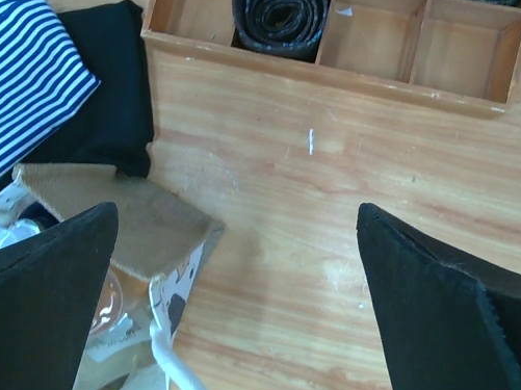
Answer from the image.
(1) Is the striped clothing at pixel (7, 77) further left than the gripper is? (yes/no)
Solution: yes
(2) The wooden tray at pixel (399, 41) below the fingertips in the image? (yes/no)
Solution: No.
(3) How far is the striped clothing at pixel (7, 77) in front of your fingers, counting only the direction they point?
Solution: 10.0 inches more.
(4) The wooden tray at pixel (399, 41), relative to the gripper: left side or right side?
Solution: Looks like right.
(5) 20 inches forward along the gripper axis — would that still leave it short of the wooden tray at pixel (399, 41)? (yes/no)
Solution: no
